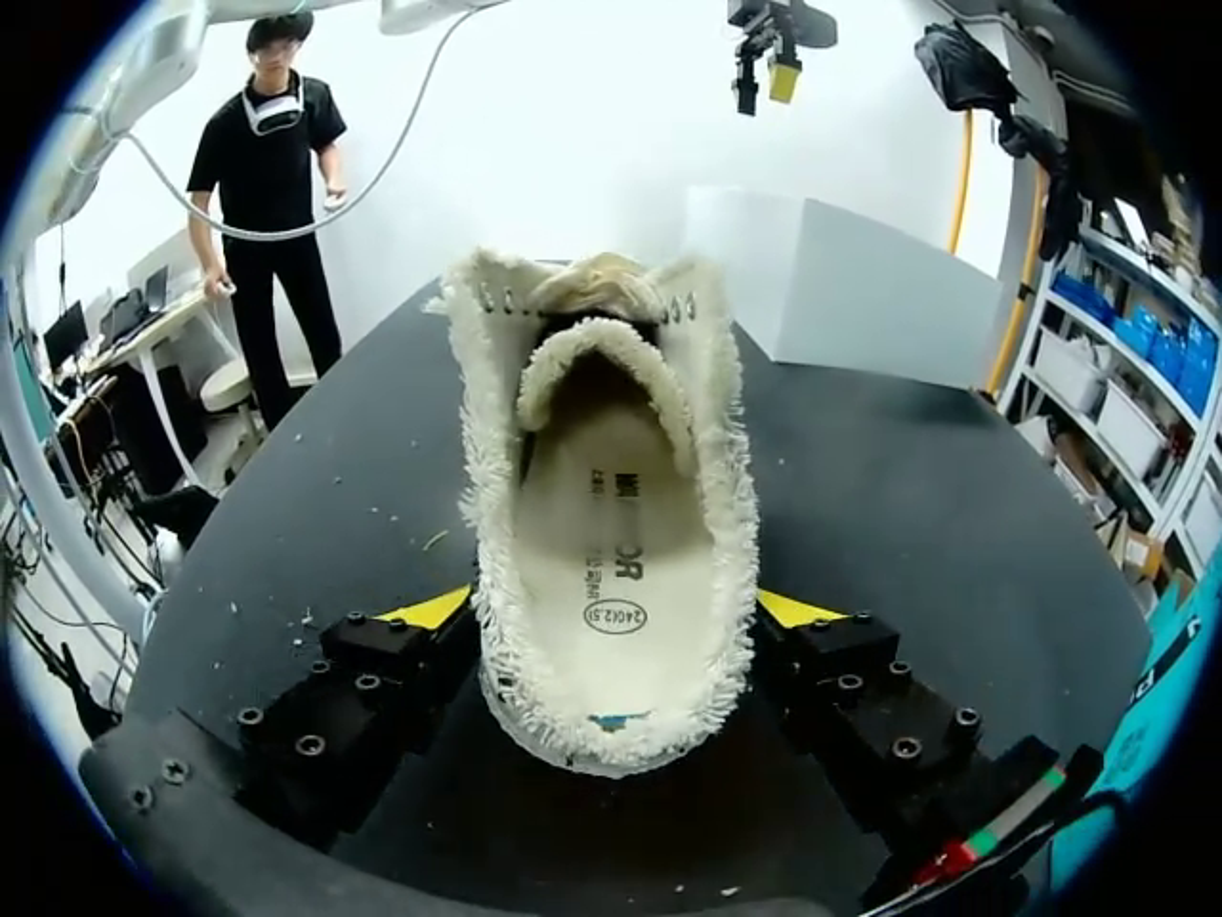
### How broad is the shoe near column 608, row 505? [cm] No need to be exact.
Maybe 7 cm.

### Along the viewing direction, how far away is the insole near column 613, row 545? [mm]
About 123 mm from the camera.

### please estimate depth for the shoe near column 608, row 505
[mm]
The shoe near column 608, row 505 sits about 134 mm away.

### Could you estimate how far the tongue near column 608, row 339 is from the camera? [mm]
The tongue near column 608, row 339 sits about 117 mm away.

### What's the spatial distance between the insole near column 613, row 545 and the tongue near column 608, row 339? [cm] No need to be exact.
Just about 6 cm.

